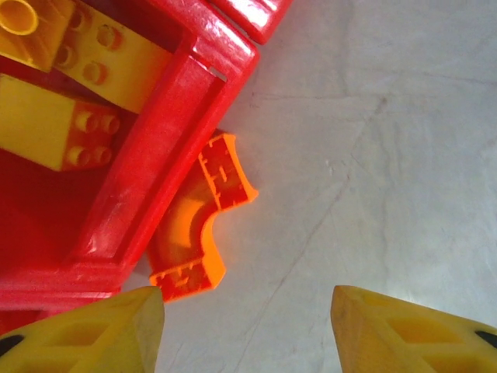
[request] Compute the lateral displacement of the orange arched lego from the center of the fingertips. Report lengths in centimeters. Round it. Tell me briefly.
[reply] For the orange arched lego: 2 centimetres to the left.
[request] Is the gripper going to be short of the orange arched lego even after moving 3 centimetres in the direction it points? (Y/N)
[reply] Y
